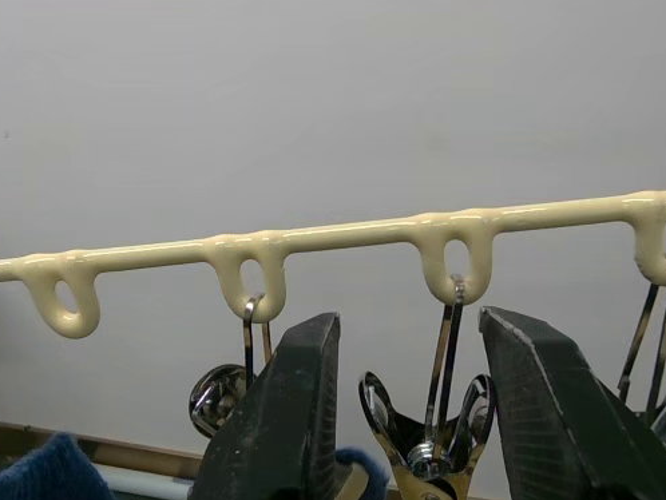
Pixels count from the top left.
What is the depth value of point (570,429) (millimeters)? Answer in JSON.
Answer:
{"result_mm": 63}
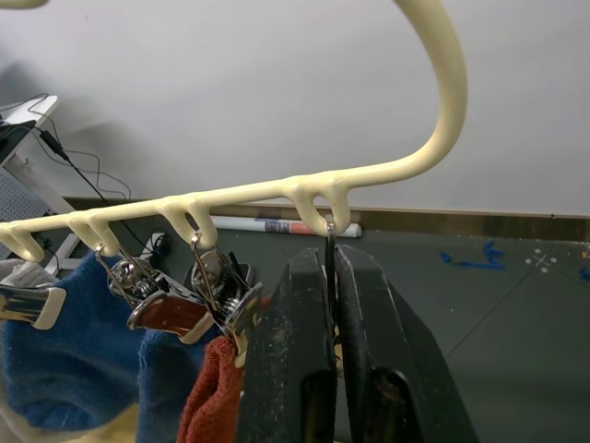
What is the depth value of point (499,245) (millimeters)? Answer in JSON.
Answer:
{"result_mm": 1017}
